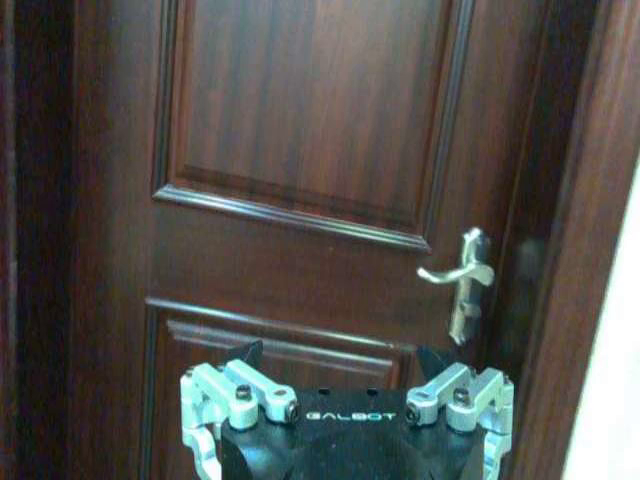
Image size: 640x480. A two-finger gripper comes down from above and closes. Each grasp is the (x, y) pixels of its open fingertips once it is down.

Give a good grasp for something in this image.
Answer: [[446, 285], [449, 254]]

